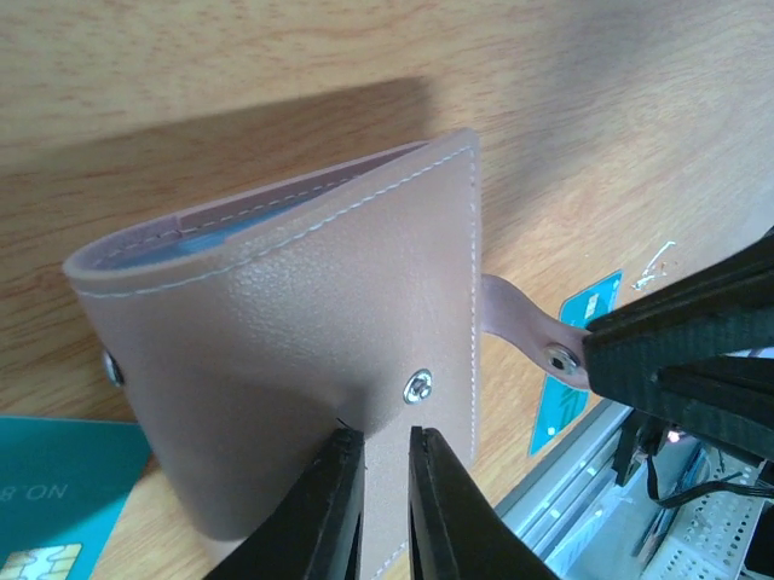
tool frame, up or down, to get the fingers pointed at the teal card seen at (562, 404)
Move the gripper down.

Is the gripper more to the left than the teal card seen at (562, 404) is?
yes

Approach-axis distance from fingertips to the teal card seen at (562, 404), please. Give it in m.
Close to 0.112 metres.

